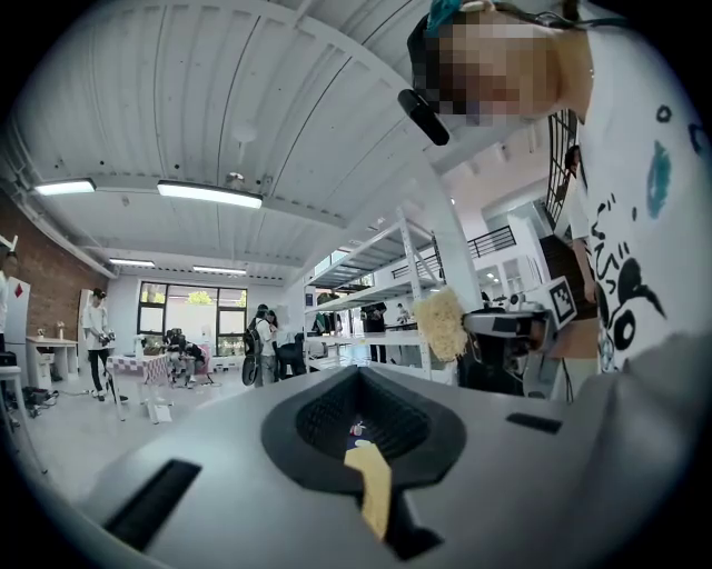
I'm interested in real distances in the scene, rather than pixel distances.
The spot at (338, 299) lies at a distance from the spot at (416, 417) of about 1.82 metres.
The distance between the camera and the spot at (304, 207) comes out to 2.44 metres.
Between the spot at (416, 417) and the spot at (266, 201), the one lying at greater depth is the spot at (266, 201).
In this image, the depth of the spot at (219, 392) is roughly 2.38 metres.
